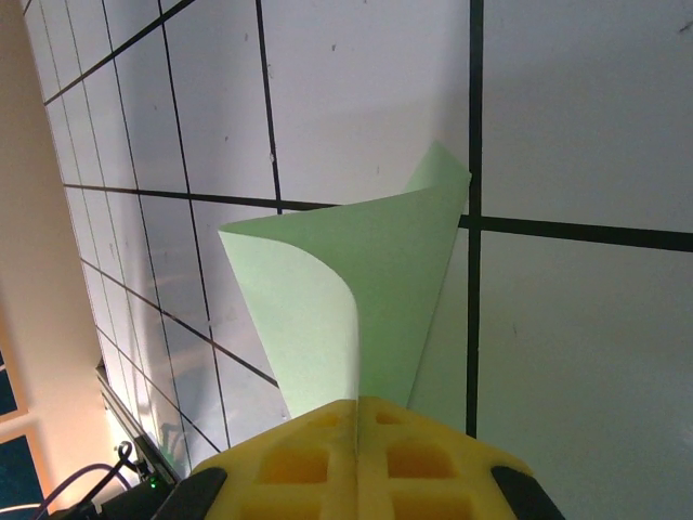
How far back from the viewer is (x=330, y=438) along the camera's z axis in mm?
73

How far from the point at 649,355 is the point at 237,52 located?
0.627ft

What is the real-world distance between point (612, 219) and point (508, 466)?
0.064 meters

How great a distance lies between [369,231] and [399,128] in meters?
0.039

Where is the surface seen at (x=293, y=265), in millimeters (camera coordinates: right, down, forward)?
(-14, 0, 119)

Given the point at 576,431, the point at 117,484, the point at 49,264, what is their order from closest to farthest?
the point at 576,431
the point at 117,484
the point at 49,264

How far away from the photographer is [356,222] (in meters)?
0.117

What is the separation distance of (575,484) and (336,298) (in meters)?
0.084

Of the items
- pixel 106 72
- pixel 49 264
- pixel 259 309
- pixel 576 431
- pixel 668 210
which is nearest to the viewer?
pixel 668 210

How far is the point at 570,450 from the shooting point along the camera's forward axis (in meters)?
0.116

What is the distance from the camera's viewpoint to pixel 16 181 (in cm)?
57.5

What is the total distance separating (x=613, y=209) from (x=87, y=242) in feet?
1.894

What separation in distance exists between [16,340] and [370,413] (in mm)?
720

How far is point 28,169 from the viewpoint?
581 mm

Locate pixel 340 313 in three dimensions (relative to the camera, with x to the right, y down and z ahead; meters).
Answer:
(-0.002, 0.013, 0.118)

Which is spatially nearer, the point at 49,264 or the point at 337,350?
the point at 337,350

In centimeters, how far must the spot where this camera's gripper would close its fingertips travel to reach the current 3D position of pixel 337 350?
3.3

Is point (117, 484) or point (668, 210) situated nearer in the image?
point (668, 210)

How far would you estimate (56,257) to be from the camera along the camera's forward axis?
0.620 m

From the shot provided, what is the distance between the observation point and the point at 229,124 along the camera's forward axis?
0.211m

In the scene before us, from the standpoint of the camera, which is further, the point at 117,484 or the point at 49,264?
the point at 49,264

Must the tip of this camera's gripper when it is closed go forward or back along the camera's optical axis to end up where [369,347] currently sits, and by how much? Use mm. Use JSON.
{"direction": "forward", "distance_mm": 32}

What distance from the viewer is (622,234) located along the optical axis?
9.5 centimetres

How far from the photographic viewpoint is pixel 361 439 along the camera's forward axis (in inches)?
2.82

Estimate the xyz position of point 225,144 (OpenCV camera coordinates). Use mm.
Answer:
(-61, -61, 218)

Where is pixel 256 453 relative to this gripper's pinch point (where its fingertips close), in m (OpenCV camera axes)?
(-0.017, -0.004, -0.024)

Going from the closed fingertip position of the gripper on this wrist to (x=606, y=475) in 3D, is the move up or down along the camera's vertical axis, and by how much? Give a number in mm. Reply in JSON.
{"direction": "down", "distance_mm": 20}
